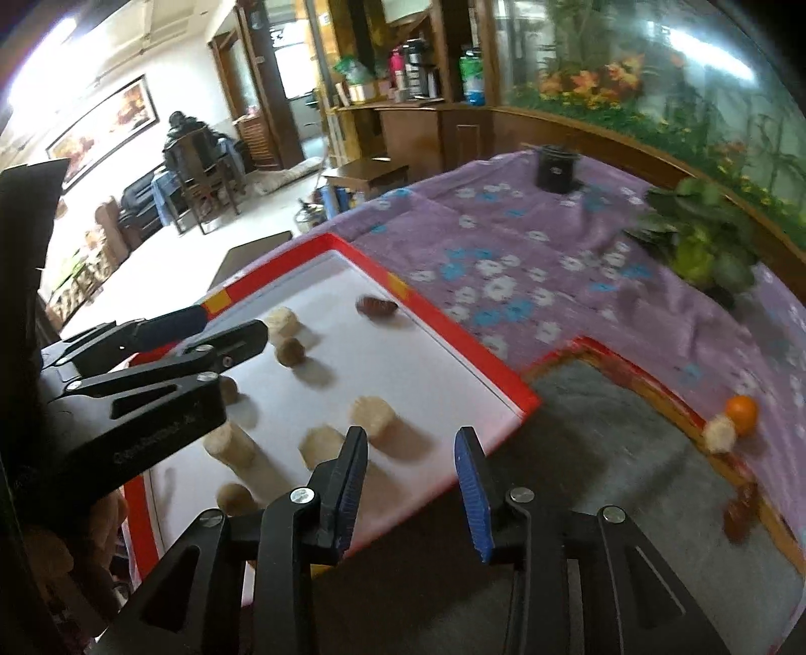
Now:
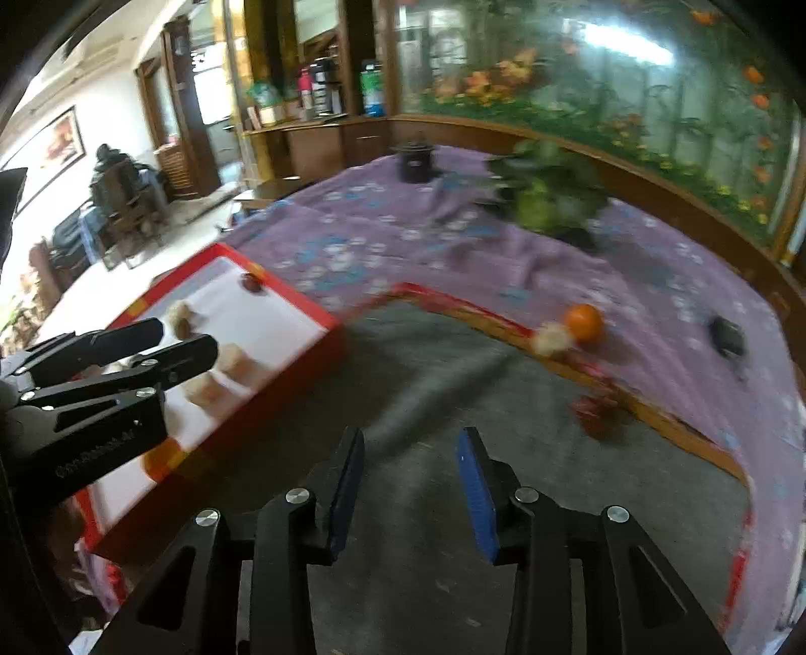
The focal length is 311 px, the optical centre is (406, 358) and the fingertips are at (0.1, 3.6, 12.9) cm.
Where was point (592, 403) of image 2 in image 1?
[734, 503]
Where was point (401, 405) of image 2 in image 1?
[589, 506]
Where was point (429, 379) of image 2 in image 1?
[618, 474]
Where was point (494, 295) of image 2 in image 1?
[671, 367]
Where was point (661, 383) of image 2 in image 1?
[778, 480]
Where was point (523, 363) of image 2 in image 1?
[695, 458]
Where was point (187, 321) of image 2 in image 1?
[298, 345]
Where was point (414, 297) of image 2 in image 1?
[597, 358]
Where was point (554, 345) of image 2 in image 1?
[724, 443]
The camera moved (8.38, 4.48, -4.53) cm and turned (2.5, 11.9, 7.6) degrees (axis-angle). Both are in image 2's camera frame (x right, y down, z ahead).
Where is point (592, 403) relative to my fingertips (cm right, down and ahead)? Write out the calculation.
Match in image 1: (734, 503)
Lens distortion: too large to triangulate
Depth ≈ 17.2 cm
Right of the camera ≈ 11.9 cm
Down from the camera ≈ 2.8 cm
From the fingertips = (right, down, depth) - fingertips = (11.9, 2.8, 17.2) - (0.1, 3.6, 12.9) = (11.8, -0.8, 4.3) cm
Is that point where the fingertips would close? no
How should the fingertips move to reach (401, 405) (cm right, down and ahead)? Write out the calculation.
Match in image 1: (589, 506)
Lens distortion: too large to triangulate
Depth ≈ 19.5 cm
Right of the camera = (x - centre x) × depth / focal length = (401 - 406) × 19.5 / 311 = -0.3 cm
Down from the camera = (y - centre y) × depth / focal length = (405 - 358) × 19.5 / 311 = 2.9 cm
From the fingertips = (right, down, depth) - fingertips = (-0.3, 2.9, 19.5) - (0.1, 3.6, 12.9) = (-0.4, -0.7, 6.6) cm
Is that point where the fingertips would close? no
